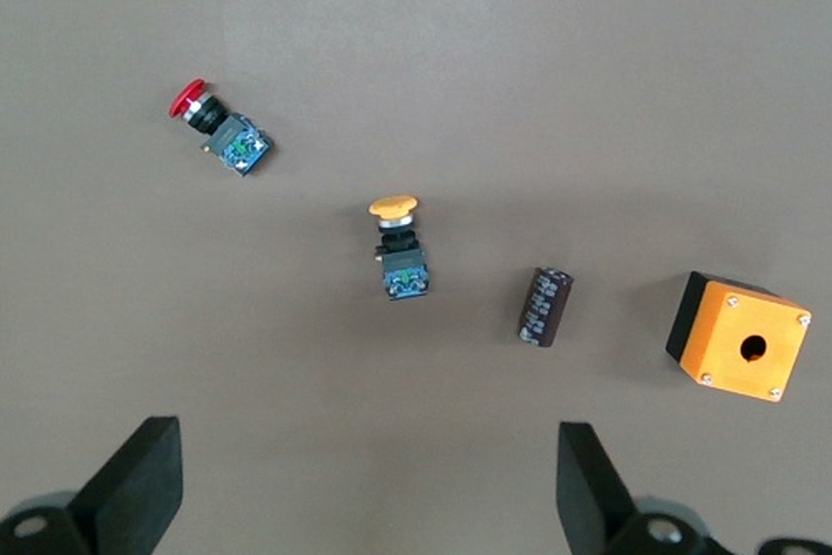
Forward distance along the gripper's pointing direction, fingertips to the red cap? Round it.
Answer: 34 centimetres
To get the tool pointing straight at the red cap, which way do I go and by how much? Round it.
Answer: 16 centimetres left, then 11 centimetres up
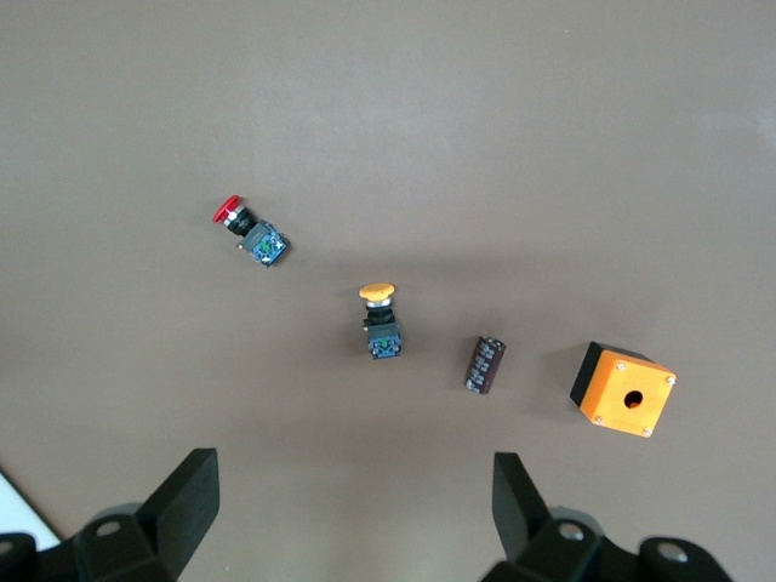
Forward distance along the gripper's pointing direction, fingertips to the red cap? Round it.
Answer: 34 centimetres
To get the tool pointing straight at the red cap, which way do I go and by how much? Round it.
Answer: 15 centimetres left, then 12 centimetres up
